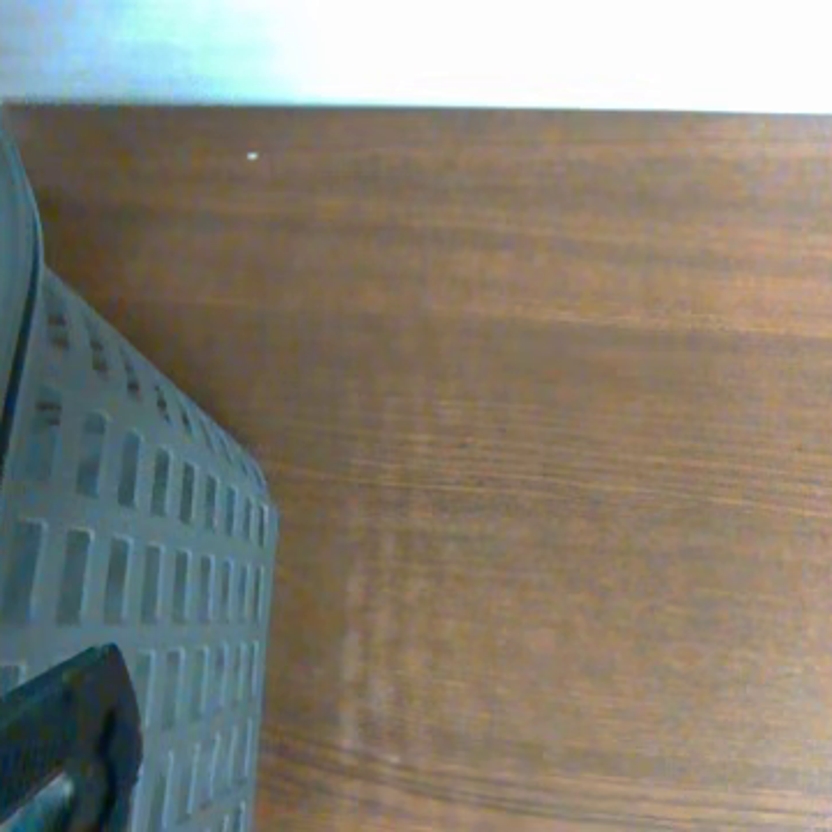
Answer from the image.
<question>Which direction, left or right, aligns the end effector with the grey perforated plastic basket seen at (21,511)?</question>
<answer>left</answer>
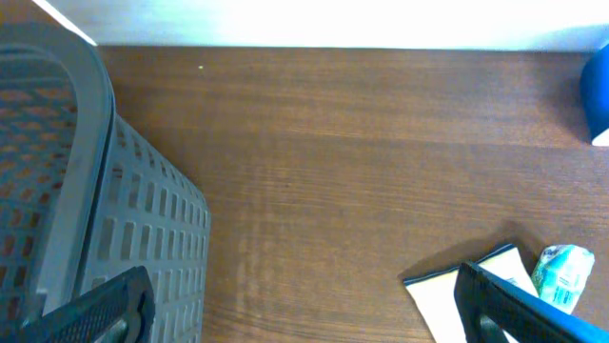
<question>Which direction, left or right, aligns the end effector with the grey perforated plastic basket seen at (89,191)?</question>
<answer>left</answer>
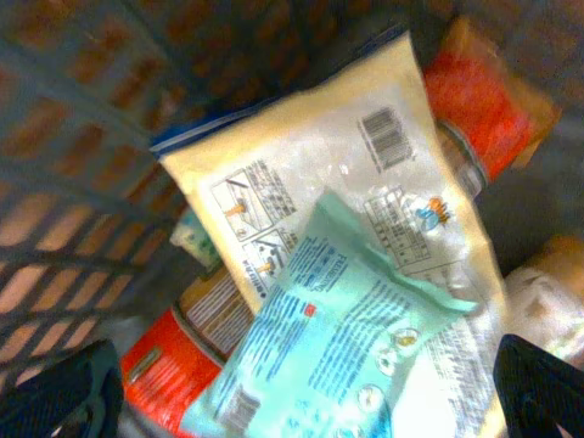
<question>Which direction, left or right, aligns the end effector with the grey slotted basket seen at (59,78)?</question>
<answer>left</answer>
